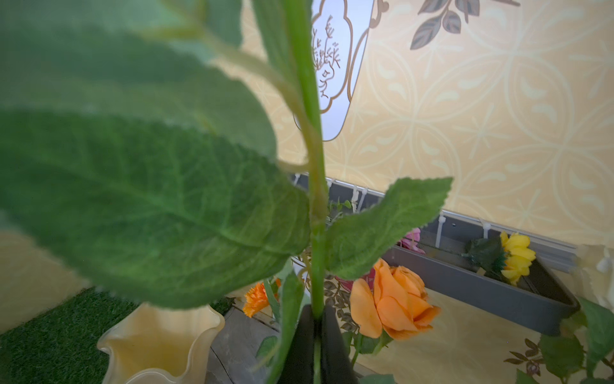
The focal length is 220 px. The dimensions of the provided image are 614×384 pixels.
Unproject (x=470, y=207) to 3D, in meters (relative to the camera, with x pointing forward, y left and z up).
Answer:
(0.342, -0.247, -0.021)

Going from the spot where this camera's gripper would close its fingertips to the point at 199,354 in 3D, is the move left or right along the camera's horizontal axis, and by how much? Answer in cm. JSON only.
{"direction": "left", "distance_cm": 16.4}

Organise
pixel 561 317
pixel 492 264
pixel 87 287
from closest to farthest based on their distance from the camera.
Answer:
pixel 561 317, pixel 492 264, pixel 87 287

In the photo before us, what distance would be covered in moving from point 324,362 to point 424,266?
8.06 inches

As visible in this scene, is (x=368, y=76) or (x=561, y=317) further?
(x=368, y=76)

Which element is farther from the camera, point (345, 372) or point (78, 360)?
point (78, 360)

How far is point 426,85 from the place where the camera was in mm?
317

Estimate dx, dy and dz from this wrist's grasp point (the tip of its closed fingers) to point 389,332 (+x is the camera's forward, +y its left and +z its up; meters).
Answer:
(0.105, -0.069, -0.069)

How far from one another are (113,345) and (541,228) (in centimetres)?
61.3

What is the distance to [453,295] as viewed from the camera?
23.1 centimetres

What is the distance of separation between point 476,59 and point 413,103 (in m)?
0.087

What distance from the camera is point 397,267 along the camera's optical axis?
231 mm

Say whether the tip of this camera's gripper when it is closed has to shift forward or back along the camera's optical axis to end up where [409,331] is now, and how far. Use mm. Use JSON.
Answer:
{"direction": "forward", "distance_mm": 96}

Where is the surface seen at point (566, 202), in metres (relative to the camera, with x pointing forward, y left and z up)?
(0.295, -0.347, -0.012)

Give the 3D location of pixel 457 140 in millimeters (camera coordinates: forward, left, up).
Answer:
(323, -214, 73)

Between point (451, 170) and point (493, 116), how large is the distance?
0.084 meters

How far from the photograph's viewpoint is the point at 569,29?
250 mm

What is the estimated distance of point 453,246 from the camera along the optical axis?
1.015ft

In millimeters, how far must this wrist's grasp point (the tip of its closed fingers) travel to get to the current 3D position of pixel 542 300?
240

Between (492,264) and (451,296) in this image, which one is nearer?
(451,296)

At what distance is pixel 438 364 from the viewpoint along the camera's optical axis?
1.453ft

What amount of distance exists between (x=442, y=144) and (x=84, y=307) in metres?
0.863

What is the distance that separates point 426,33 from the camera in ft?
0.985

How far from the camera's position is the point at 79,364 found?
43.4 centimetres

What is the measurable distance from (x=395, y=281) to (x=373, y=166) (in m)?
0.212

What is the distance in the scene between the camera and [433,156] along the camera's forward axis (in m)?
0.340

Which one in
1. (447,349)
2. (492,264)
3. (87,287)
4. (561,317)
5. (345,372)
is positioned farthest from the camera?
(87,287)
